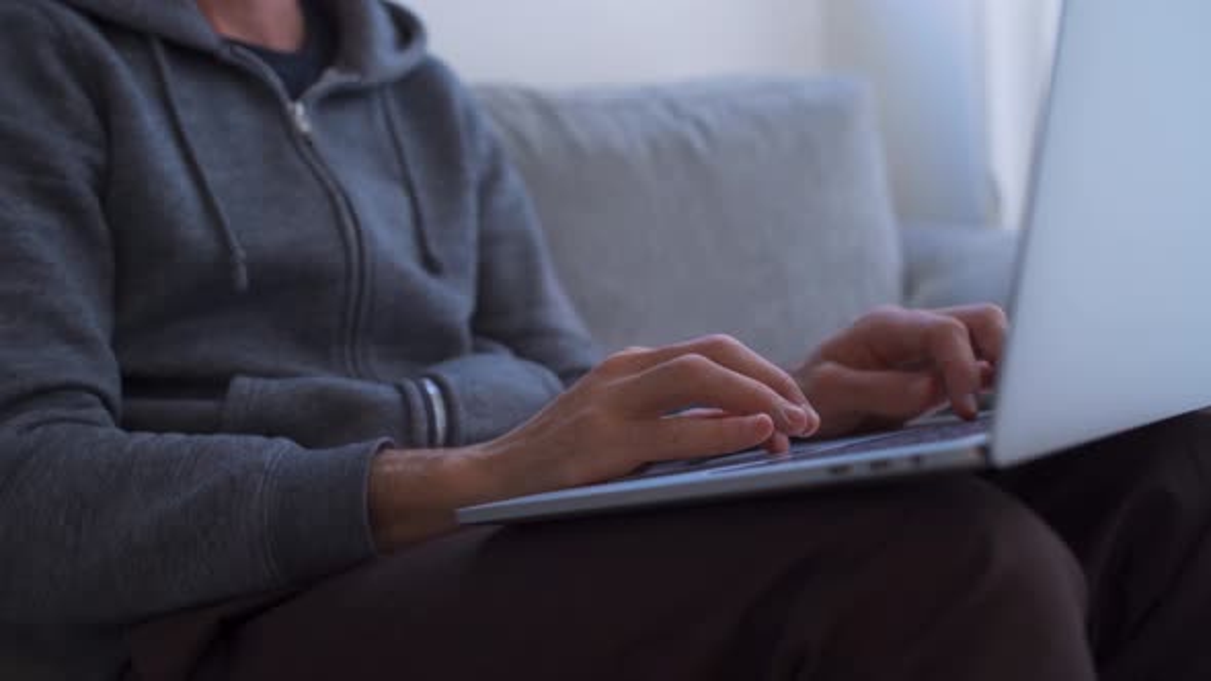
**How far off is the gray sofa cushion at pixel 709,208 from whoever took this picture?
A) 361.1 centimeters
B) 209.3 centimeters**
B

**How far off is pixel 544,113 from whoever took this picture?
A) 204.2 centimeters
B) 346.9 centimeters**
A

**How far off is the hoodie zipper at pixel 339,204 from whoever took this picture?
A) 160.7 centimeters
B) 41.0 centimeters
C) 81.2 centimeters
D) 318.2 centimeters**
A

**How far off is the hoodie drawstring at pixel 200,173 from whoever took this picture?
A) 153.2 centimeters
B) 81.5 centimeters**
A

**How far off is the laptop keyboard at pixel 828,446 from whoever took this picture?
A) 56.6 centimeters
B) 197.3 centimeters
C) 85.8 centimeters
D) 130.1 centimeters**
D

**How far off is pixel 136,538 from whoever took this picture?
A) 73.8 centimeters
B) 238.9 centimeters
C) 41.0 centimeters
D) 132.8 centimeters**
D

